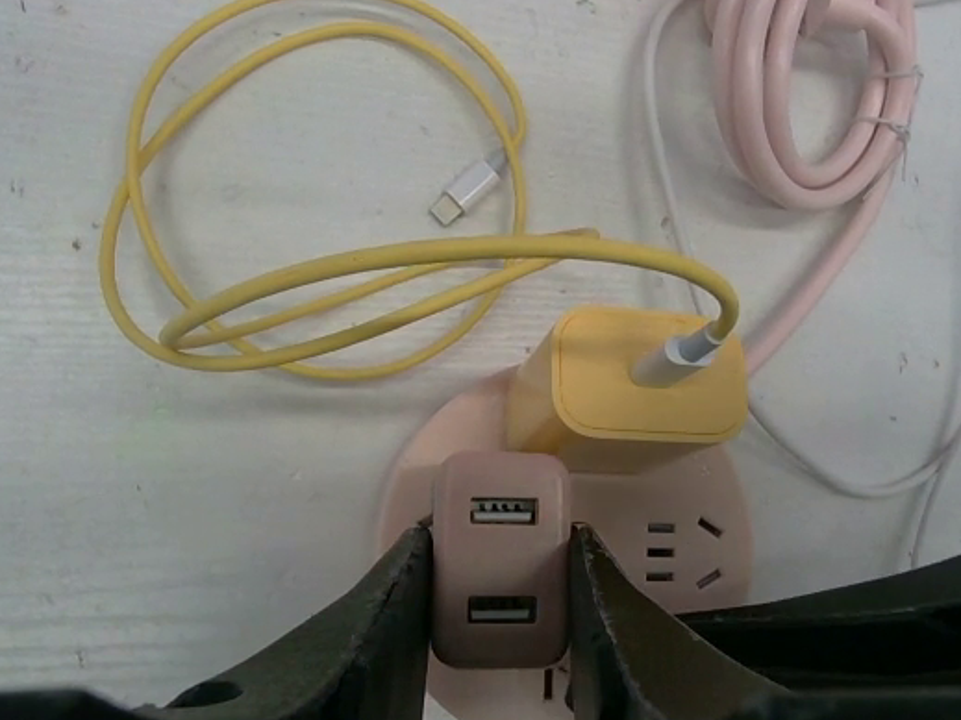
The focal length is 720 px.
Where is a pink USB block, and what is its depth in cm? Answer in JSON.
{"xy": [502, 502], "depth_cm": 13.2}
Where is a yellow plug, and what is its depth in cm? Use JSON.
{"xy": [576, 408], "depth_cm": 13.8}
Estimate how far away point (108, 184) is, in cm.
18.0
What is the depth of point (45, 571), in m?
0.17
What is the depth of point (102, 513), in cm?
17.9
